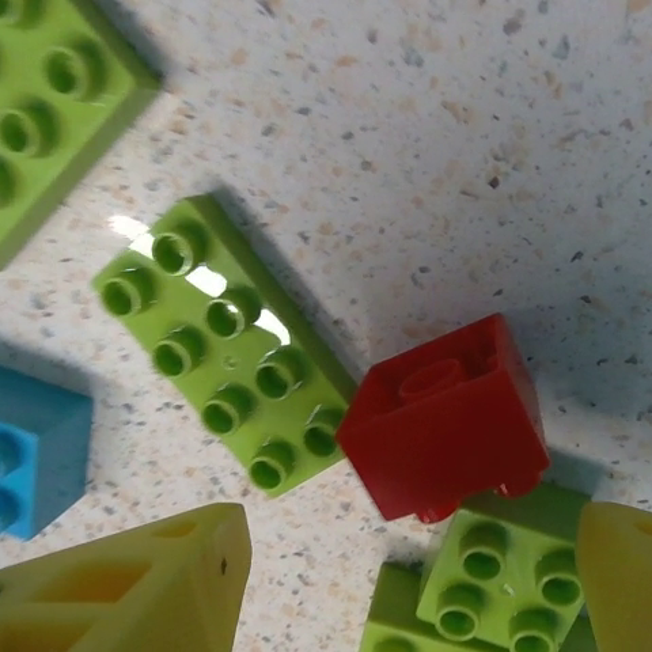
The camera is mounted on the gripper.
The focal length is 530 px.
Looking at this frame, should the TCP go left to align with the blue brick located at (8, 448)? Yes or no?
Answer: yes
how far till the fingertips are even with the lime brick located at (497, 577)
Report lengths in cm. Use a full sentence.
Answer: Only counting the approach direction, the lime brick located at (497, 577) is forward of the fingertip plane by 0.5 centimetres.
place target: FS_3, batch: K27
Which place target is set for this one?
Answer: FS_3
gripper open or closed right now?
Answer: Open
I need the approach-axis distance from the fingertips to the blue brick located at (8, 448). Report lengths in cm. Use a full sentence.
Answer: Along the gripper's pointing direction, the blue brick located at (8, 448) lies ahead of the fingertips by 2.5 centimetres.
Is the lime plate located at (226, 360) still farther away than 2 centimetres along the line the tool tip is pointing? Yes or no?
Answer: yes
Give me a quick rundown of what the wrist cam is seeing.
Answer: Several toy building bricks are lying on a pale speckled surface, most of them lime green, plus a red one tipped on its side and a blue one partly in view at the left. Two yellow gripper fingers show at the bottom edge. Light is reflecting off the green brick near the middle.
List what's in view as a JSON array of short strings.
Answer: ["lime green toy bricks", "red toy brick", "blue toy brick", "yellow gripper fingers", "speckled surface"]
